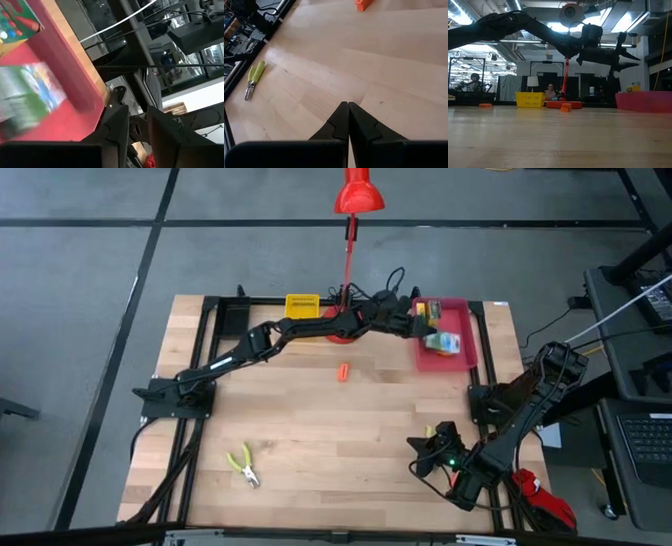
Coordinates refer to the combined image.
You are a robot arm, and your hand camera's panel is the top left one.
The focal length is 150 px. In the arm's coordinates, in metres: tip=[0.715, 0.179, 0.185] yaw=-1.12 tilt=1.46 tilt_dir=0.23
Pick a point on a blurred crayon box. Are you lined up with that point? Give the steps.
Blurred crayon box: at (17, 97)
Spot straight below the gripper: (15, 157)
Gap right in the picture ≈ -0.034 m
Gap up in the picture ≈ 0.058 m
Picture right, in the arm's axes = (cos(yaw), sin(yaw)) = (cos(-1.12), sin(-1.12)) = (0.436, -0.900)
Picture up, in the arm's axes = (-sin(yaw), cos(yaw)) = (0.900, 0.436)
Move = gap right × picture right + gap up × picture up = -0.034 × (0.436, -0.900) + 0.058 × (0.900, 0.436) = (0.037, 0.056) m
Goal = tip + move = (0.715, 0.179) + (0.037, 0.056) = (0.752, 0.235) m
Length of the move = √(0.037² + 0.056²) = 0.067 m
Lined up (within 0.02 m)? 0.067 ≥ 0.02, so no
